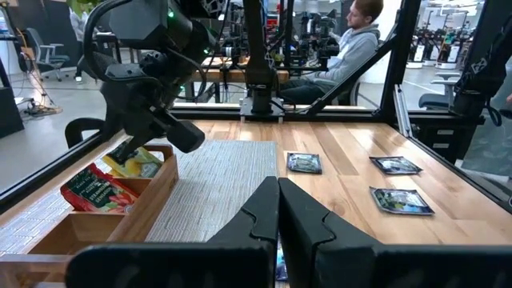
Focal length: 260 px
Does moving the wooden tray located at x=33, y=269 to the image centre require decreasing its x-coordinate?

no

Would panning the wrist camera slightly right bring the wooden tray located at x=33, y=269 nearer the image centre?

no

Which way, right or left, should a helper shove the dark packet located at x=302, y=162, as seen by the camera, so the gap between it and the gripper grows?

right

